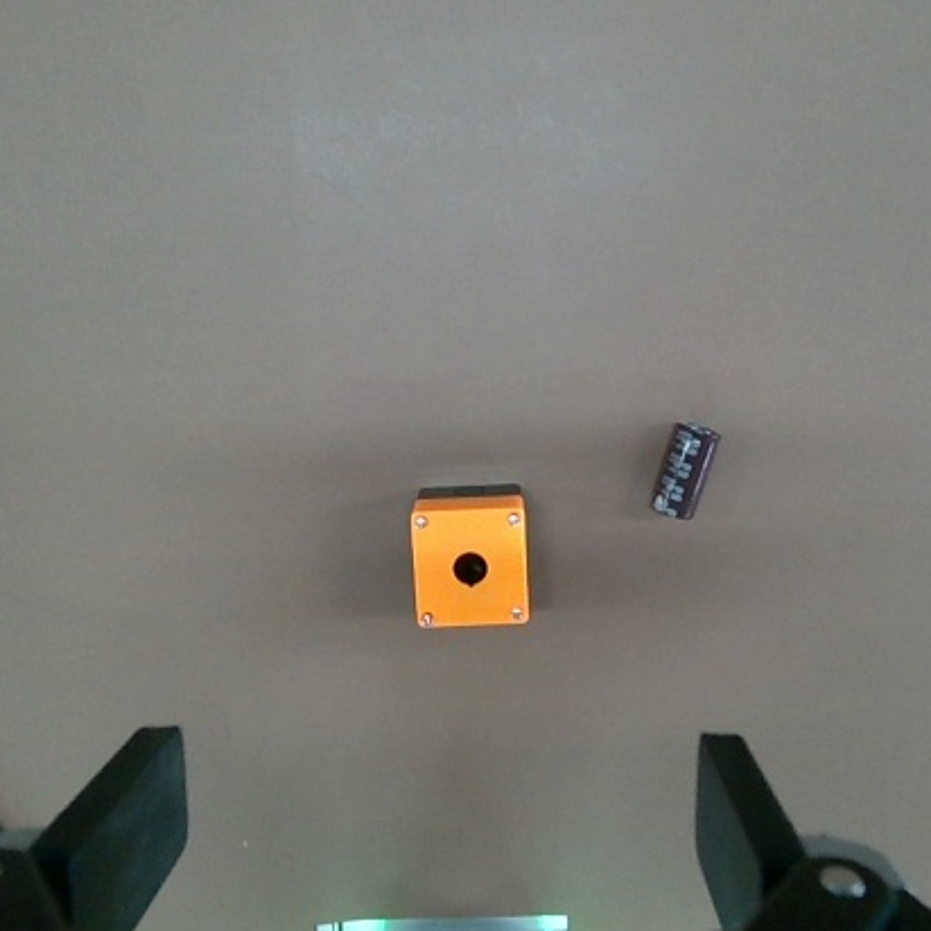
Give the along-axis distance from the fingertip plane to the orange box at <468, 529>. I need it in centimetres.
around 38.7 centimetres
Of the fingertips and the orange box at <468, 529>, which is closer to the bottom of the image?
the fingertips
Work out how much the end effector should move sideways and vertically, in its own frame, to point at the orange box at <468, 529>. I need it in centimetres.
left 1.0 centimetres; down 4.4 centimetres
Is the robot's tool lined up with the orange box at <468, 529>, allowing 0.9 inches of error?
no
